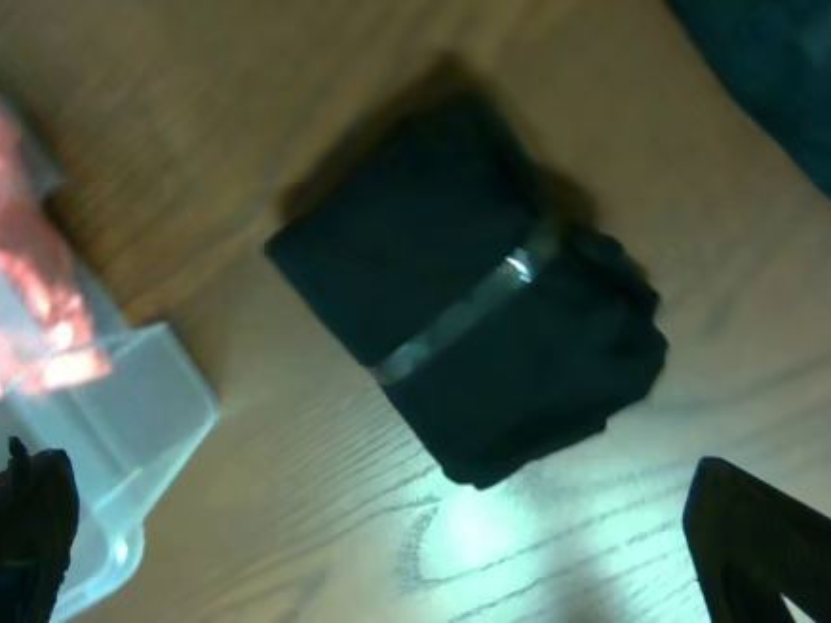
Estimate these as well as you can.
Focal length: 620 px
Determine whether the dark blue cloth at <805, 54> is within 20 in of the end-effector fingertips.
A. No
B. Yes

B

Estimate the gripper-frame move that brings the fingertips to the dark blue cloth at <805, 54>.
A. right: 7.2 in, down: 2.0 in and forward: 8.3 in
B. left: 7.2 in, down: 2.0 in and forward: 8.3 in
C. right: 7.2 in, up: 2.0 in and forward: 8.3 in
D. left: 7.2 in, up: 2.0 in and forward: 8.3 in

C

